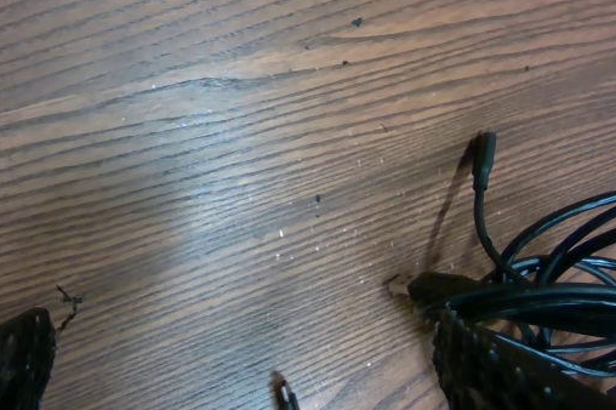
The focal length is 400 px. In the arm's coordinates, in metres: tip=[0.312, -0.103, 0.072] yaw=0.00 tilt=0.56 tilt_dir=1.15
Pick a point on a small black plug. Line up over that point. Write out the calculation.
Small black plug: pixel (486, 137)
Where the gripper would land: (201, 277)
Gap right in the picture: about 0.152 m
Gap up in the picture: about 0.070 m
Picture right, in the arm's axes = (cos(yaw), sin(yaw)) = (cos(0.00), sin(0.00)) = (1.000, 0.000)
Picture up, in the arm's axes = (-sin(yaw), cos(yaw)) = (0.000, 1.000)
Move = gap right * picture right + gap up * picture up = 0.152 * (1.000, 0.000) + 0.070 * (0.000, 1.000) = (0.152, 0.070) m
New position = tip + move = (0.312, -0.103) + (0.152, 0.070) = (0.464, -0.033) m
Distance to move = sqrt(0.152^2 + 0.070^2) = 0.167 m
Lined up already (within 0.02 m)? 0.167 >= 0.02, so no
